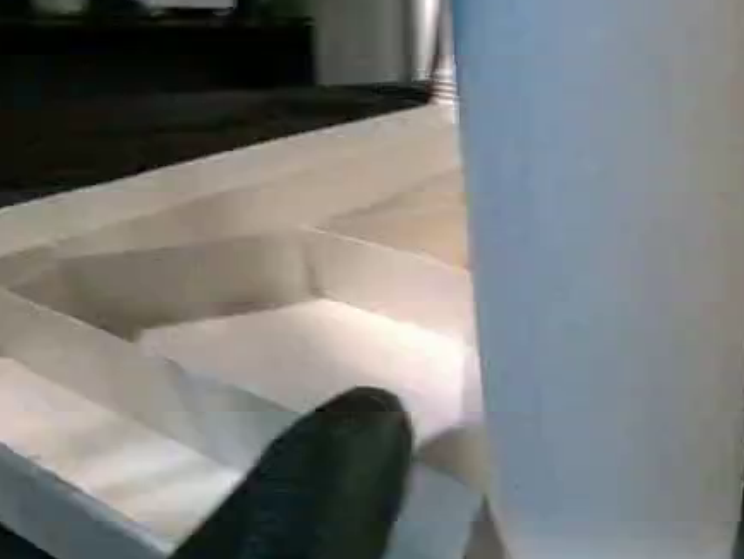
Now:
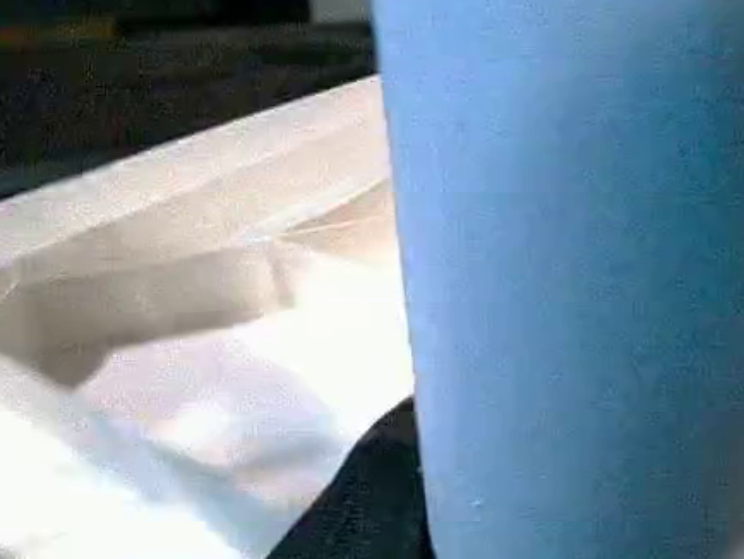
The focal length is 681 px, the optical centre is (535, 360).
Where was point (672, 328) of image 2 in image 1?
out of view
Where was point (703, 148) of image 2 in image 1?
out of view
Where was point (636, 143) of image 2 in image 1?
out of view
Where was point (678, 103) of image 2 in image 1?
out of view
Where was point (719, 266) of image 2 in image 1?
out of view
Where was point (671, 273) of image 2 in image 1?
out of view
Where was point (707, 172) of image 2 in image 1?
out of view
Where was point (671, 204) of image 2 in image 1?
out of view
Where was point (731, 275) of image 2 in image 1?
out of view
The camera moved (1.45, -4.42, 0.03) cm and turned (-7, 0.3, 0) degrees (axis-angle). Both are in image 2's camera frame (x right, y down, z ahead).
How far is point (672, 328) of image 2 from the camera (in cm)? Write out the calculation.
Match in image 1: out of view, so can't triangulate
Depth ≈ 4.7 cm
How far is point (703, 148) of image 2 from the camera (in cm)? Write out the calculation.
Match in image 1: out of view, so can't triangulate
Depth ≈ 4.1 cm
